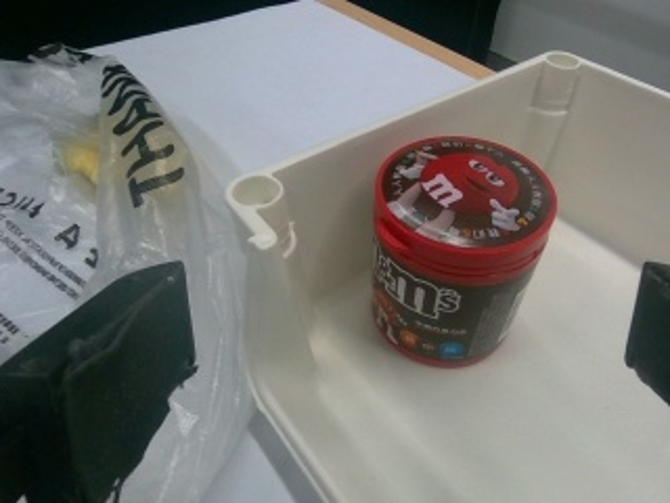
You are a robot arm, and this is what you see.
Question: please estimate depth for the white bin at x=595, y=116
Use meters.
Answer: About 0.220 m from the camera.

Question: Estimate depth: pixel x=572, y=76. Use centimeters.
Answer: Roughly 21.7 cm from the viewpoint.

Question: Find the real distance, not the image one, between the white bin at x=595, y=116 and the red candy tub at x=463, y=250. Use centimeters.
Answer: The distance is about 13.9 cm.

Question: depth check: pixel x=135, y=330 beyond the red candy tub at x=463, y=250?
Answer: no

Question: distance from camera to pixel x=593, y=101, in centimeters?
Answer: Somewhere near 21.7 cm.

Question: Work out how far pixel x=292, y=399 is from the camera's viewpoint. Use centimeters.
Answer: Estimated at 17.7 cm.

